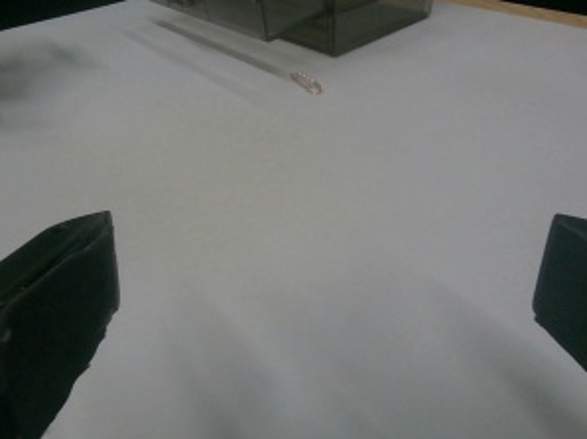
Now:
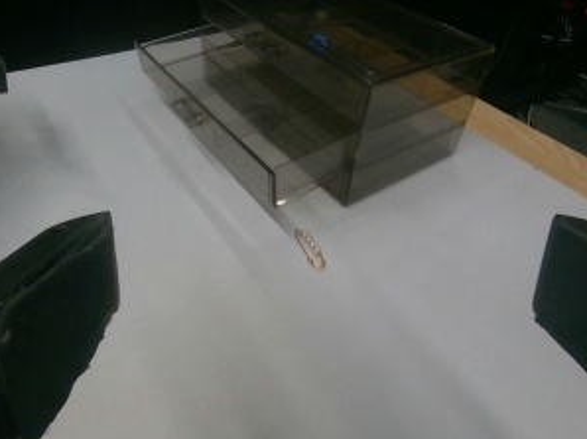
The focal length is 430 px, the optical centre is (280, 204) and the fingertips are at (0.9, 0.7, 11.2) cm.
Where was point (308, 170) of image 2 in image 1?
[292, 6]
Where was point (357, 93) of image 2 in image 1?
out of view
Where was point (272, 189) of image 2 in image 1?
[263, 19]
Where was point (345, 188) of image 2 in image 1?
[331, 38]
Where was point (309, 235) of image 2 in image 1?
[304, 73]
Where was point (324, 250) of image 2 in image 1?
[319, 81]
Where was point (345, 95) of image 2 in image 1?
out of view
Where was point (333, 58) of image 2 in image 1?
out of view
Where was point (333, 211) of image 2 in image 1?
[324, 61]
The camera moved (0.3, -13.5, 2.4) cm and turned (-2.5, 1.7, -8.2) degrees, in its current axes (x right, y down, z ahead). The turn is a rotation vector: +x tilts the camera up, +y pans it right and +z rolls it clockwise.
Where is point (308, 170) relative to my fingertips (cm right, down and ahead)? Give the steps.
Match in image 1: (292, 6)
Lens distortion: small
With the camera's turn undone = (292, 6) rotated by (2.5, -1.7, 8.2) degrees = (309, -14)
Shift in y = -14 - 170 = -184 px
Pixels from centre = -14 - 204 = -218 px
Depth = (focal length · move down - pixels from centre · move ahead) / shift = (430 · (-13.5) - (-218) · 2.4) / (-184) = (-5805 - (-523.2)) / (-184) = -5281.8 / (-184) = 28.7 cm
Right of the camera = (x - centre x) · depth / focal length = (308 - 280) · 28.7 / 430 = 1.9 cm
Down from the camera = (y - centre y) · depth / focal length = (170 - 204) · 28.7 / 430 = -2.3 cm
Offset = (right, down, depth) - fingertips = (1.9, -2.3, 28.7) - (0.9, 0.7, 11.2) = (1.0, -3.0, 17.5) cm
Is that point where the fingertips would close? no
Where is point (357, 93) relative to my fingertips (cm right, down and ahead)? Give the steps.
Match in image 1: out of view, so can't triangulate
Depth ≈ 27.4 cm
Right of the camera = (x - centre x) · depth / focal length = (357 - 280) · 27.4 / 430 = 4.9 cm
Down from the camera = (y - centre y) · depth / focal length = (93 - 204) · 27.4 / 430 = -7.1 cm
Offset = (right, down, depth) - fingertips = (4.9, -7.1, 27.4) - (0.9, 0.7, 11.2) = (4.0, -7.8, 16.2) cm
Is that point where the fingertips would close? no
